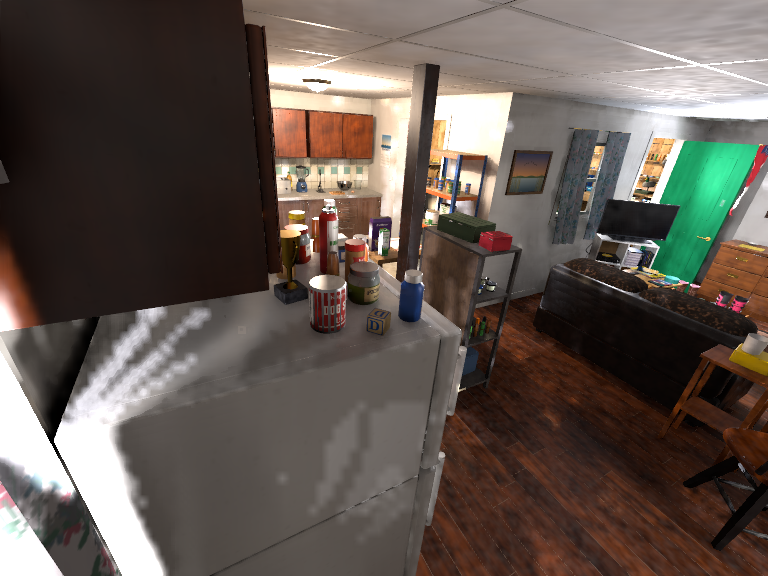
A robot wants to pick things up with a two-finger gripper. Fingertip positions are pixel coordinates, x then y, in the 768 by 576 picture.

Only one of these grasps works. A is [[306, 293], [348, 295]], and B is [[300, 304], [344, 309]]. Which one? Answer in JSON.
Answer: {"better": "A", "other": "slips"}

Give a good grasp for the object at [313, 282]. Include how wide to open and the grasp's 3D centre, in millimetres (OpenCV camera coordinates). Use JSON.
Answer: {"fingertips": [[305, 296], [349, 296]], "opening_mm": 90, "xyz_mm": [-114, 17, 692]}

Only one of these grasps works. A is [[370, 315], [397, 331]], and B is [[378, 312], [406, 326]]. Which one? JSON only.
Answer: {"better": "A", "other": "misses"}

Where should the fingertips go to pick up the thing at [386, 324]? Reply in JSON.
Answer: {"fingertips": [[365, 322], [392, 330]]}

